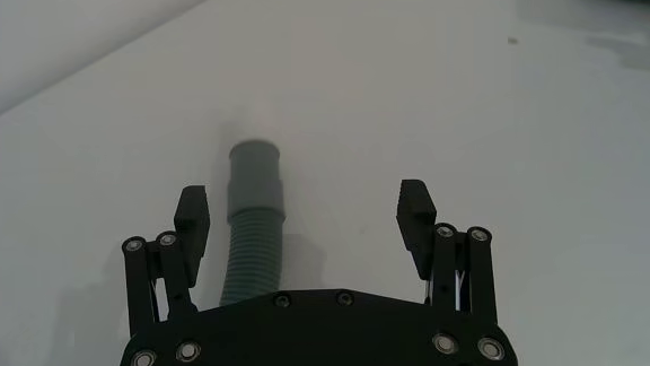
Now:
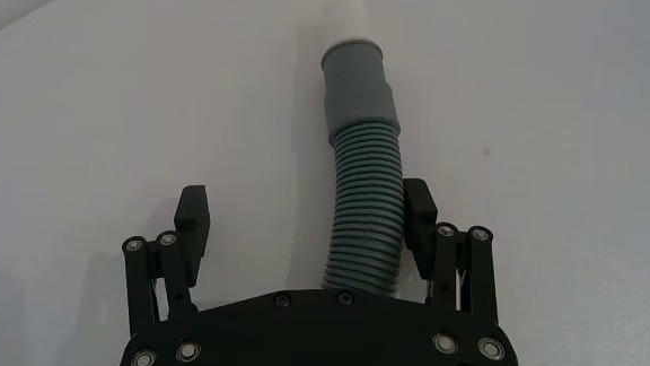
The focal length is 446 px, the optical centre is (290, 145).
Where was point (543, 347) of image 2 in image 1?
out of view
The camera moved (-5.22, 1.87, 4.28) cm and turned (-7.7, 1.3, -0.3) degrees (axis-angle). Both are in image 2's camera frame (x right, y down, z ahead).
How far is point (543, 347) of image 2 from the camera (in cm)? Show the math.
In image 1: out of view, so can't triangulate
Depth ≈ 15.0 cm
